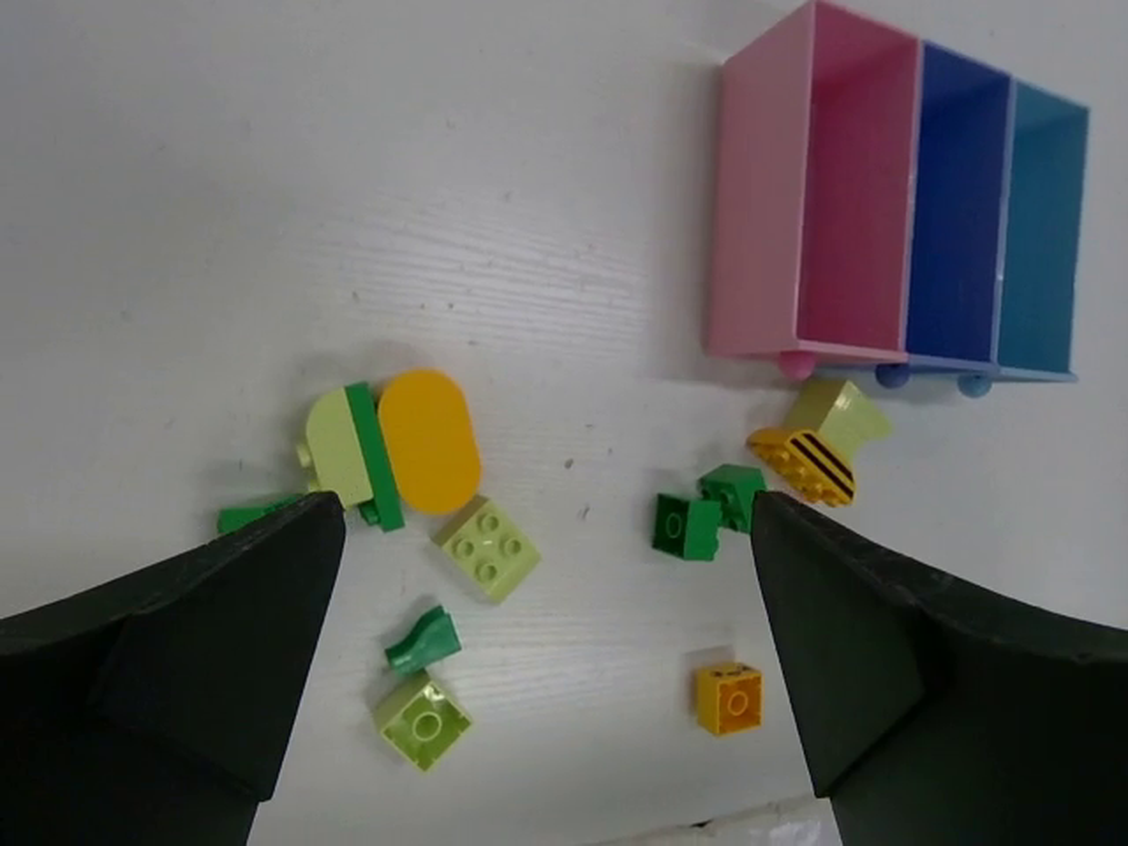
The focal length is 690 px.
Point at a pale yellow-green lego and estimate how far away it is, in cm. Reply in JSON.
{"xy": [330, 453], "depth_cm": 27.8}
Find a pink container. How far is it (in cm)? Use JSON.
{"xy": [788, 281], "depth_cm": 32.7}
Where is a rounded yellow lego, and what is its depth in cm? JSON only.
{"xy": [425, 415], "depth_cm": 29.3}
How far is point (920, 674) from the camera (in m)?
0.08
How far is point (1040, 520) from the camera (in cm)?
52.8
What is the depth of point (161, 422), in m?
0.28
